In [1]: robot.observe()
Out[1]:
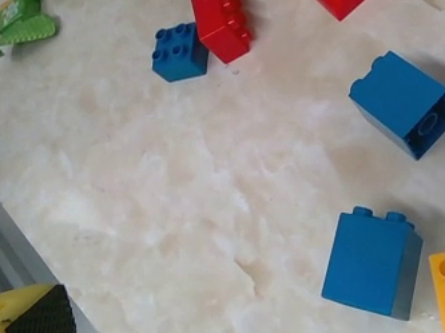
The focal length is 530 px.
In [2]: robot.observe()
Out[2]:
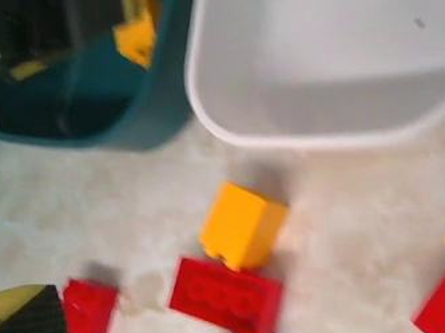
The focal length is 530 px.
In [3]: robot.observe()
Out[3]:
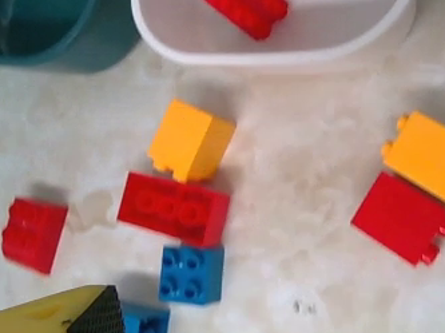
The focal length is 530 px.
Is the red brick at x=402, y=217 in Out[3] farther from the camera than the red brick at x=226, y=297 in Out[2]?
no
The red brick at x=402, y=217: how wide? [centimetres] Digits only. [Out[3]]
4.0
